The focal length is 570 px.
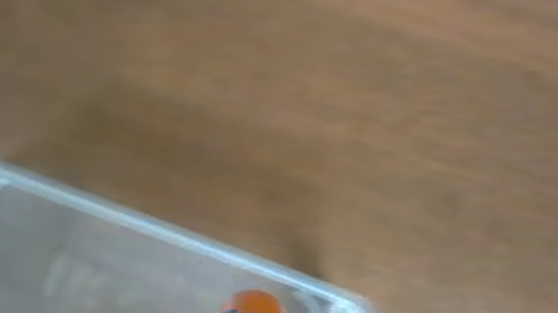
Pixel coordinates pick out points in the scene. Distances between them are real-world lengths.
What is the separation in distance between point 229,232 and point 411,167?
0.476ft

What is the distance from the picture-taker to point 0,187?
42.5cm

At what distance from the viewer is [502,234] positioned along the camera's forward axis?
0.44 meters

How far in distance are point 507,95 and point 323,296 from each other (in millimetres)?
207

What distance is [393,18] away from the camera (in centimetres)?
45.5

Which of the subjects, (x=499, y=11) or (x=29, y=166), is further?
(x=499, y=11)

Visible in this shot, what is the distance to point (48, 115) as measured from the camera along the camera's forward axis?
0.43m

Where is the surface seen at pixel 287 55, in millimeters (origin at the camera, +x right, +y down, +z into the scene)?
(6, -79, 449)

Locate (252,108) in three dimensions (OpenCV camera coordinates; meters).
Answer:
(-0.021, -0.037, 0.442)

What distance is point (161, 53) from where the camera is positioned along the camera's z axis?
44.5 centimetres

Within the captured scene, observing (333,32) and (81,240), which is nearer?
(81,240)

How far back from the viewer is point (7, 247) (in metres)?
0.42

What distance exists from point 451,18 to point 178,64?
21.5 centimetres

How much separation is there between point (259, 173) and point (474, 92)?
175mm

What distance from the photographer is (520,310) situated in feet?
1.42

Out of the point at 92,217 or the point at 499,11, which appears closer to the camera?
the point at 92,217

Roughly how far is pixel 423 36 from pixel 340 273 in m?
0.19

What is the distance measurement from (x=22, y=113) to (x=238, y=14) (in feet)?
0.62

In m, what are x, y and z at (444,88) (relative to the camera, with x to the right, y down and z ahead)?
(0.125, -0.052, 0.450)

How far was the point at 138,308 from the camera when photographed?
41.8 centimetres

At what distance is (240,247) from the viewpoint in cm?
42.8
